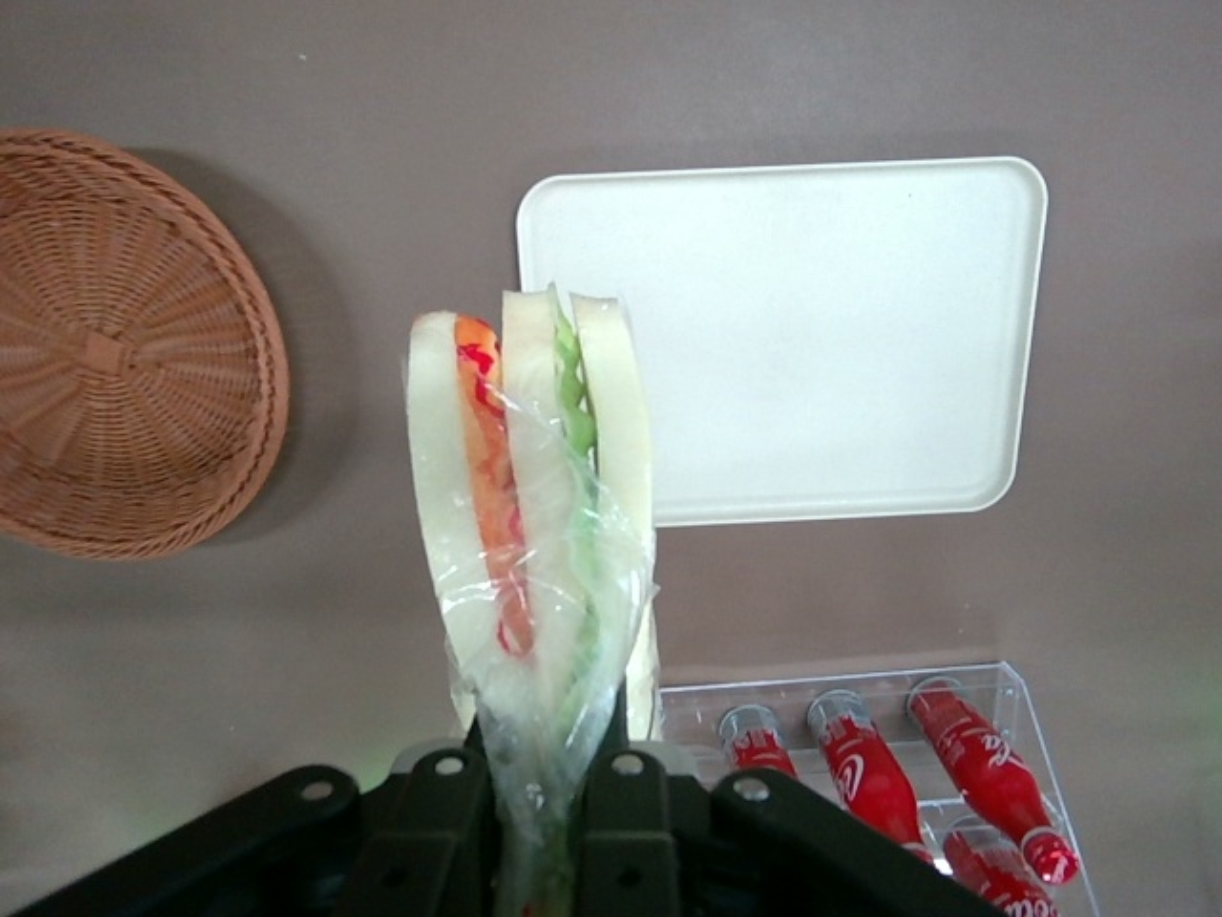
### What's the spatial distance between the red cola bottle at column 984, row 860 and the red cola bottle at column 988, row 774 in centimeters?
5.8cm.

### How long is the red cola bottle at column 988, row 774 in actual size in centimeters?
18.0cm.

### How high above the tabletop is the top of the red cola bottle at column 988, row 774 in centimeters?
18.6cm.

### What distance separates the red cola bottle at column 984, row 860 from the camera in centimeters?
51.4cm.

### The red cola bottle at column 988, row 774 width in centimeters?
5.1cm.

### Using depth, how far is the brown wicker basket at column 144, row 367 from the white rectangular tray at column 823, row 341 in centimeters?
50.4cm.

